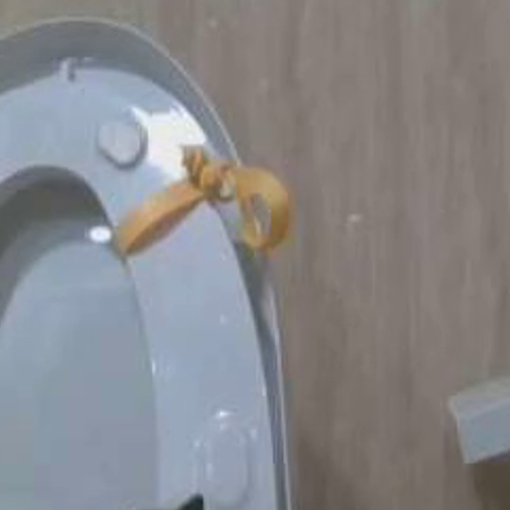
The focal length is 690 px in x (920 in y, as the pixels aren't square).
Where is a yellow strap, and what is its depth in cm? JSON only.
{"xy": [214, 178], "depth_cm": 50.0}
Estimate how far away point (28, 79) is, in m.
0.564
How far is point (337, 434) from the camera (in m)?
0.773
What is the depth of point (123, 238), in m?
0.493
